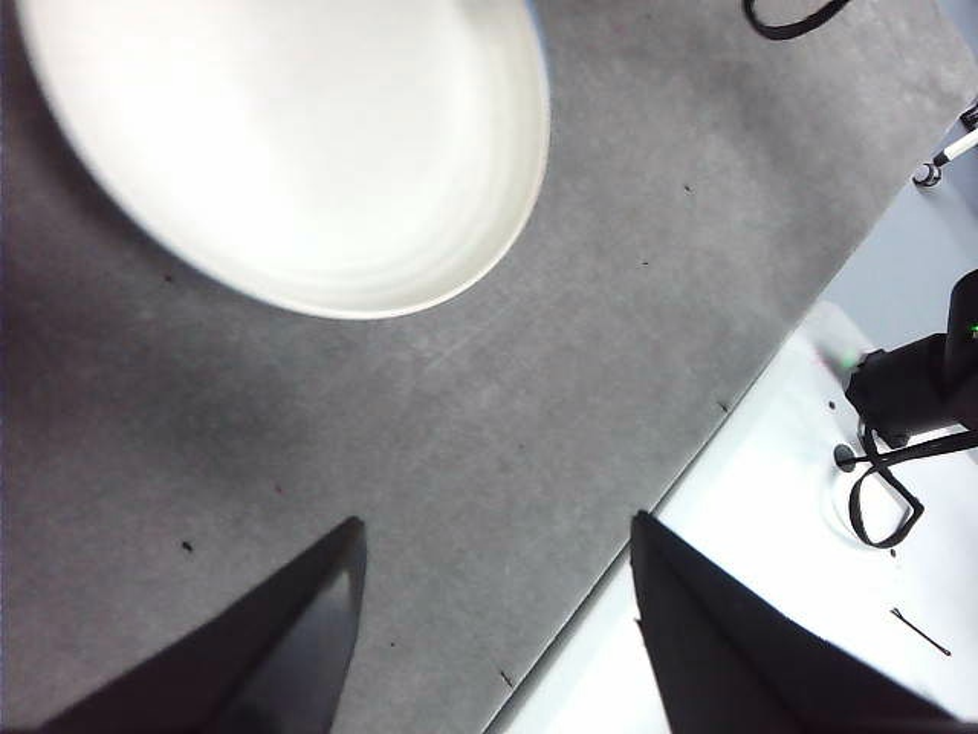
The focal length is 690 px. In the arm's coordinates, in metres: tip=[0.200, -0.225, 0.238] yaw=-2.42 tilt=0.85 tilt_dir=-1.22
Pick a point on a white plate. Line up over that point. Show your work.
White plate: pixel (291, 138)
Spot straight below the gripper: (316, 622)
Gap right in the image ≈ -0.042 m
Gap up in the image ≈ 0.210 m
Image right, in the arm's axes = (cos(yaw), sin(yaw)) = (cos(-2.42), sin(-2.42)) = (-0.751, -0.661)
Image up, in the arm's axes = (-sin(yaw), cos(yaw)) = (0.661, -0.751)
Move = gap right × image right + gap up × image up = -0.042 × (-0.751, -0.661) + 0.210 × (0.661, -0.751) = (0.170, -0.130) m
Goal = tip + move = (0.200, -0.225) + (0.170, -0.130) = (0.370, -0.355) m
Length of the move = √(0.170² + (-0.130)²) = 0.214 m
Lined up before the move (within 0.02 m)? 0.214 ≥ 0.02, so no
